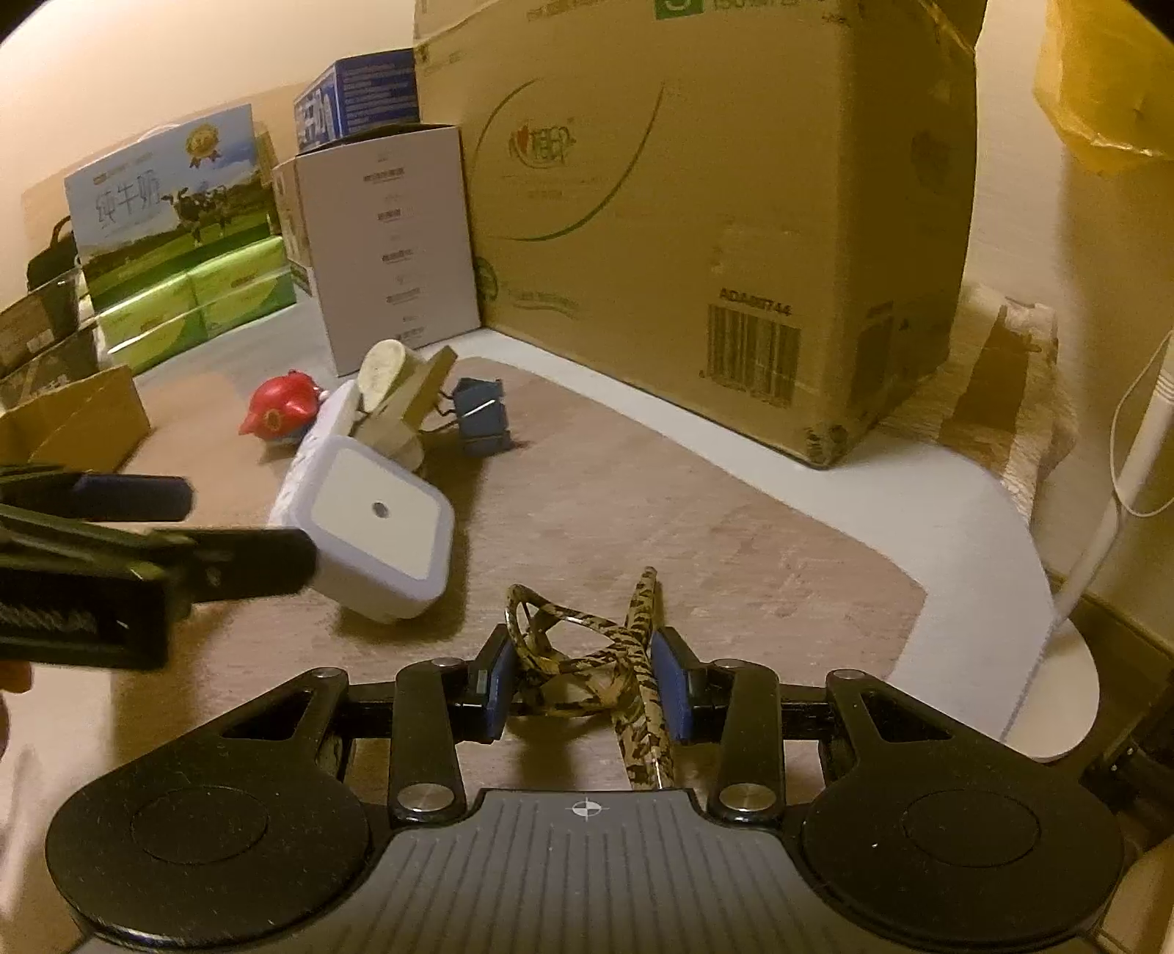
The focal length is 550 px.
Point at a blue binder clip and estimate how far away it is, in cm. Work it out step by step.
Position in the image: (480, 418)
Edges: (473, 378), (488, 456)
Apparent size = √((488 - 473)² + (456 - 378)²) = 79 px
Physical size ≈ 4.2 cm
Depth = focal length × physical size / apparent size = 550 × 4.2 / 79 = 29.2 cm
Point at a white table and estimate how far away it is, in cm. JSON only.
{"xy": [976, 528], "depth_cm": 21.9}
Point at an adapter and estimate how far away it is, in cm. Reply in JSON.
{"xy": [375, 536], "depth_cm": 18.5}
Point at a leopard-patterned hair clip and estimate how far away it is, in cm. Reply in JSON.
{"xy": [588, 660], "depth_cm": 13.5}
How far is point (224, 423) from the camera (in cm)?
35.4
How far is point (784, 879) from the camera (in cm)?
4.3
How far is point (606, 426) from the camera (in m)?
0.306
